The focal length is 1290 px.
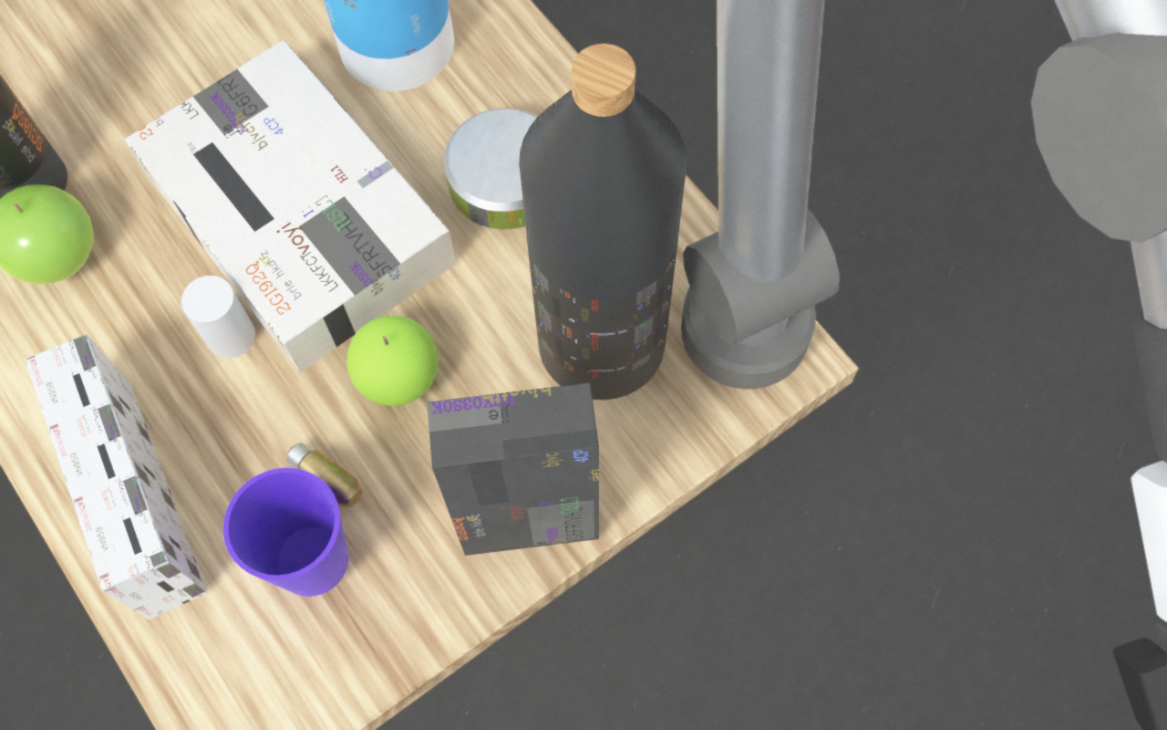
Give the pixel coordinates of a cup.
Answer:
[287, 531]

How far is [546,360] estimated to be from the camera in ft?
2.832

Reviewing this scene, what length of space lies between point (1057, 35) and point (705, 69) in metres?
0.540

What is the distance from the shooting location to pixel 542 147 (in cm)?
65.3

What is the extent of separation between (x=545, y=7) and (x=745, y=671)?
3.421ft

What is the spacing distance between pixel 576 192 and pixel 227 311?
30.1 cm

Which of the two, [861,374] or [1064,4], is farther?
[861,374]

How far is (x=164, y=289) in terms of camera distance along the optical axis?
0.910m

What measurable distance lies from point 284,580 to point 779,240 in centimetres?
34.5

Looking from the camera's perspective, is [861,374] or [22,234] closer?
[22,234]

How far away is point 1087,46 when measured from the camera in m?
0.396

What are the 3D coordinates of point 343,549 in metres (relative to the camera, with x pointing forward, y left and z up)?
(0.791, 0.147, -0.113)

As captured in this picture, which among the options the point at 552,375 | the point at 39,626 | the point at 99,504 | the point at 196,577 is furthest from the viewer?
the point at 39,626

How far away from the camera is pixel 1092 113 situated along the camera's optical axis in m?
0.408

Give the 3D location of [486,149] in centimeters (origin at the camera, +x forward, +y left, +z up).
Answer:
(91.1, 6.8, 15.2)

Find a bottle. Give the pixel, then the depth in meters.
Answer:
[603,226], 0.657 meters

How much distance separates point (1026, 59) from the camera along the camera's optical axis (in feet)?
6.385

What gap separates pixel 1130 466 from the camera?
5.561 feet

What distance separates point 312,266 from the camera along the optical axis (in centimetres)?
85.9
